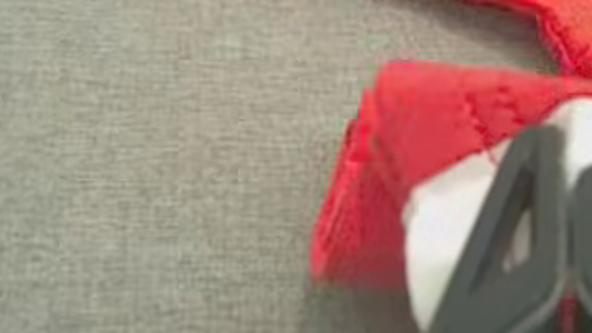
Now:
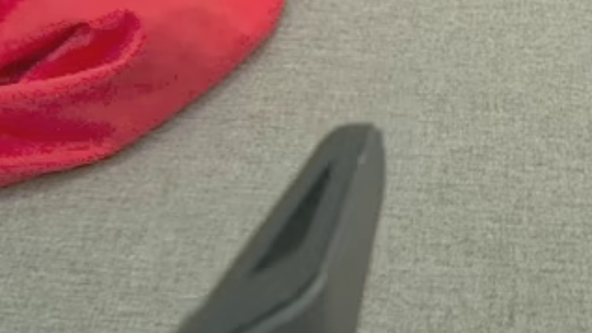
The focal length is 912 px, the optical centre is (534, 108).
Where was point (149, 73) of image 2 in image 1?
out of view
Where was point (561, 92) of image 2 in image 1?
[6, 254]
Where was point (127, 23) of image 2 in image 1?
out of view
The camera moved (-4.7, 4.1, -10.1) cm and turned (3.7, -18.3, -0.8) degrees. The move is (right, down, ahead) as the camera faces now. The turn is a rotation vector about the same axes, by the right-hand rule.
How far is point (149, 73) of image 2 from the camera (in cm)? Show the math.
In image 1: out of view, so can't triangulate
Depth ≈ 23.9 cm
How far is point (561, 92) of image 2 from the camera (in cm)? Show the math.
In image 1: (6, 254)
Lens distortion: too large to triangulate
Depth ≈ 27.7 cm
